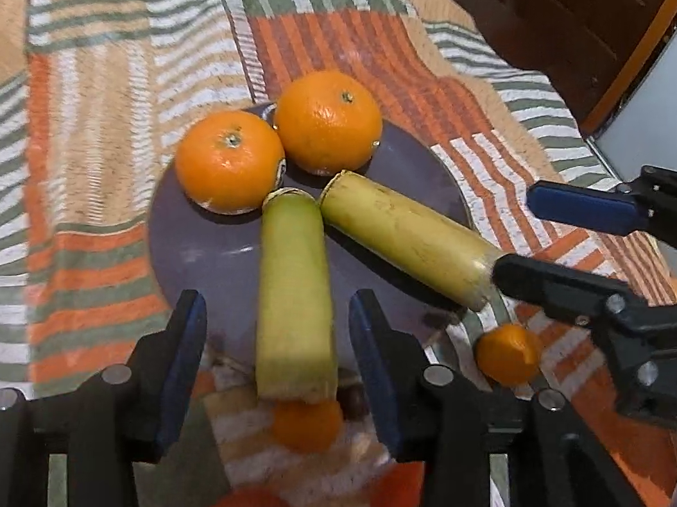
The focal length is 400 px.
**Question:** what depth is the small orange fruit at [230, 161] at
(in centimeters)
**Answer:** It's about 21.0 centimeters away.

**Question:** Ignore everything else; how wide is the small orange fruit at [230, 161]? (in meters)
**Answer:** Around 0.058 meters, I'd say.

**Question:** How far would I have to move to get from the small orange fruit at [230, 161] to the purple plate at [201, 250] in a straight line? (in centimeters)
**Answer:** Close to 5.3 centimeters.

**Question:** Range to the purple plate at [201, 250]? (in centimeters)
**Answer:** 21.9 centimeters or so.

